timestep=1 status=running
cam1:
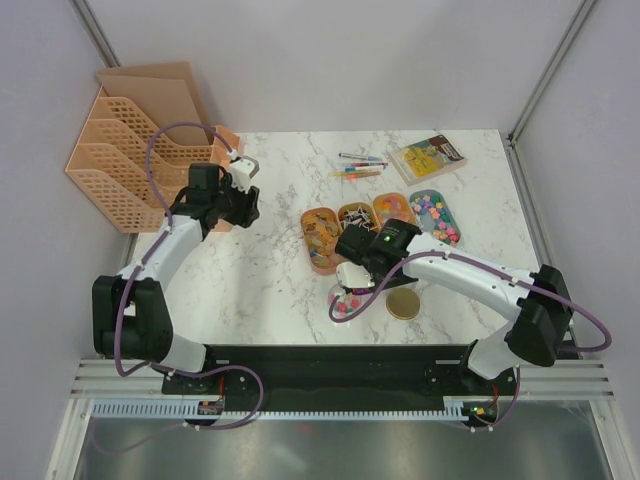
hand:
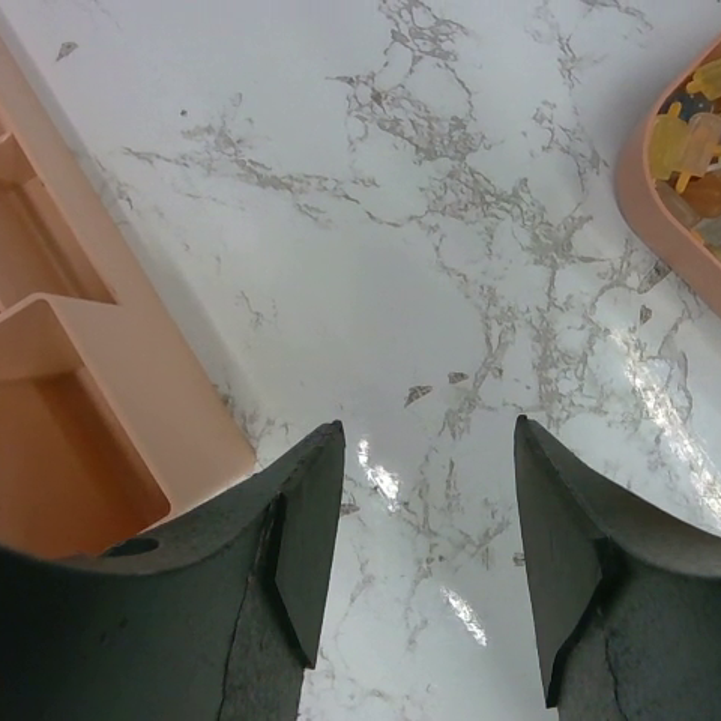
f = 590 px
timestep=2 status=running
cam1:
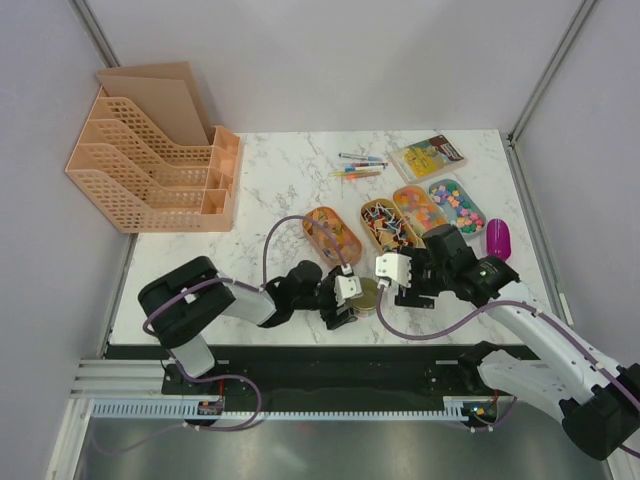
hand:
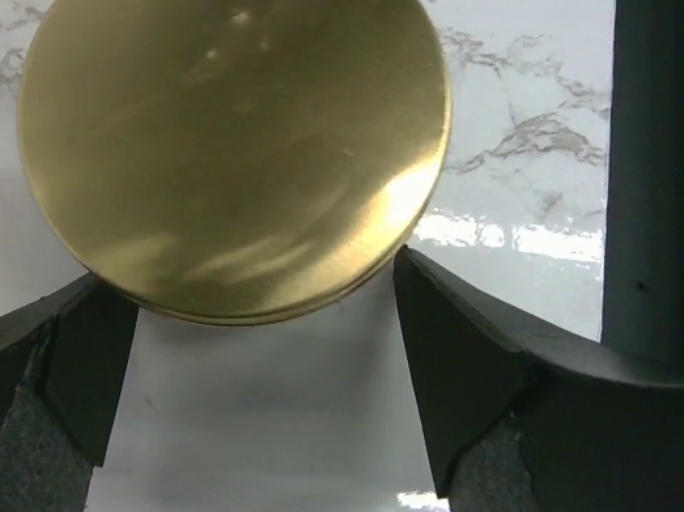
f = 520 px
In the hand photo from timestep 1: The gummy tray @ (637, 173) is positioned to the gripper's right.
